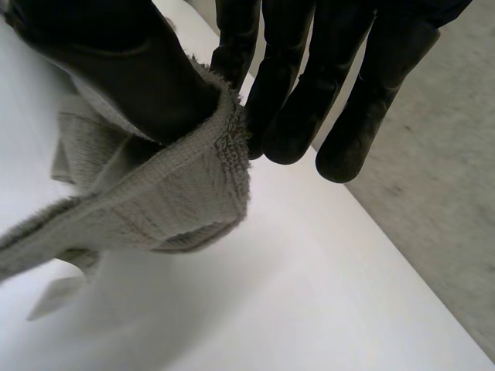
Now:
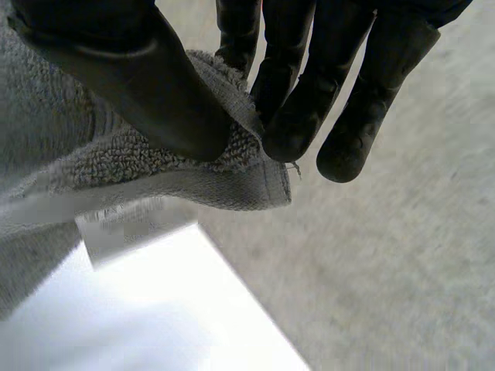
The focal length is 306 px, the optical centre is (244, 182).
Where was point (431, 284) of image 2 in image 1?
out of view
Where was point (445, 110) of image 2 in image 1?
out of view
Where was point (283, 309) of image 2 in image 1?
[425, 252]
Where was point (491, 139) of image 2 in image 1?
out of view
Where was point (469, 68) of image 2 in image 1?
out of view
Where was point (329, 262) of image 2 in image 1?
[494, 201]
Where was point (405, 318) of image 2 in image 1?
out of view
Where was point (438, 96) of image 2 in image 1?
out of view
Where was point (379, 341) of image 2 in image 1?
out of view
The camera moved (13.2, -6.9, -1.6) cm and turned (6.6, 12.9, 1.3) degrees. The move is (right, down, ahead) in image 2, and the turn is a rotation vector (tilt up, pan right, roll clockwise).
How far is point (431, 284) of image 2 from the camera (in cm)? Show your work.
In image 1: out of view, so can't triangulate
Estimated depth ≈ 52.6 cm
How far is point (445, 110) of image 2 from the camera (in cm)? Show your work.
In image 1: out of view, so can't triangulate
Estimated depth ≈ 50.7 cm
